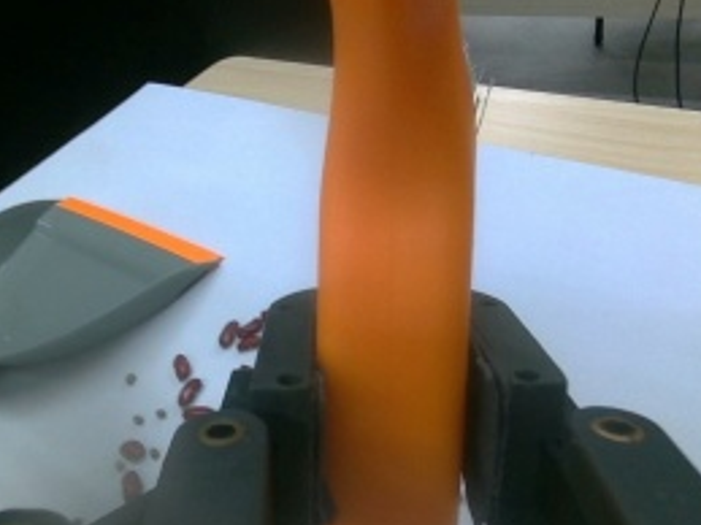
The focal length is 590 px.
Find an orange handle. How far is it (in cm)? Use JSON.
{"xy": [396, 242], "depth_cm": 7.9}
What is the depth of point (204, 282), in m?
0.36
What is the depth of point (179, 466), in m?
0.06
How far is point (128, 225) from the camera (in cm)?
41.2
